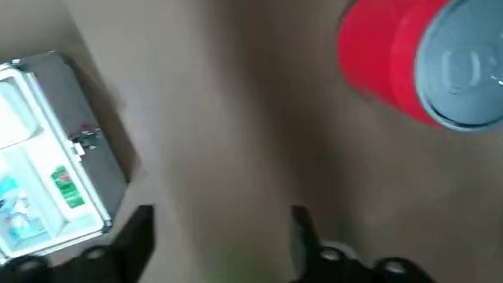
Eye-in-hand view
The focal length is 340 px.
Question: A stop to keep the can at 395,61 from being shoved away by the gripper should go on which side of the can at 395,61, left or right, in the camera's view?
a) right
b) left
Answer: a

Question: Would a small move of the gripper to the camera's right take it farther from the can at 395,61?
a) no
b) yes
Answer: a

